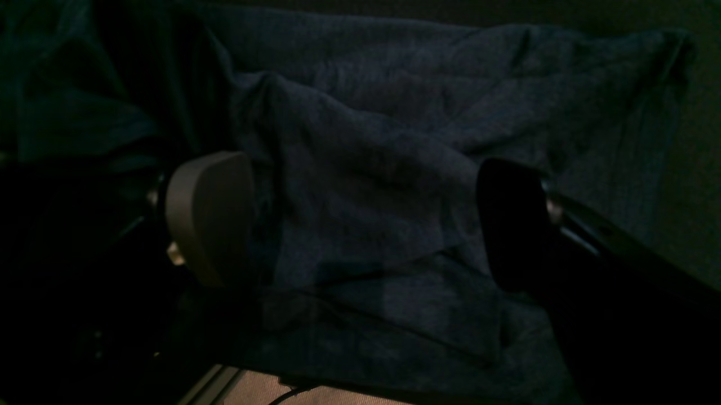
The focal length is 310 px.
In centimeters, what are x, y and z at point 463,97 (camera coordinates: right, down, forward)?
(5.5, -5.7, 16.7)

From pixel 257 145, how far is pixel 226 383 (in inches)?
4.60

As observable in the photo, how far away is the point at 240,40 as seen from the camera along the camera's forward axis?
17.4cm

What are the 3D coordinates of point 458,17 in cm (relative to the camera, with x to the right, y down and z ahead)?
(5.4, -10.2, 16.9)

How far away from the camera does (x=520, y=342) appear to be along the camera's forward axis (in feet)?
0.550

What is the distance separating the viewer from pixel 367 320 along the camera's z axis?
0.147m

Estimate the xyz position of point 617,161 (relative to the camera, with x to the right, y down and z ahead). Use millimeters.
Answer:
(136, -22, 162)

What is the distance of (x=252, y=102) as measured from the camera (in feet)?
0.450

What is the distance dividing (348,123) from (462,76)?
70 mm

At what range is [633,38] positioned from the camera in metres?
0.154

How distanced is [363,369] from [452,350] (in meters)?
0.050

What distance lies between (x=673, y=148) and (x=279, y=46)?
0.729 feet

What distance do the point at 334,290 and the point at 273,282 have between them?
0.030 meters

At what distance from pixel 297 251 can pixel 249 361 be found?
0.061m

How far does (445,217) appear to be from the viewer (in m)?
0.172

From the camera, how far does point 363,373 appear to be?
0.480ft

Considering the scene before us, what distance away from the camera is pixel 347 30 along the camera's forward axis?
0.171 meters

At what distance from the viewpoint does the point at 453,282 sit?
6.71 inches
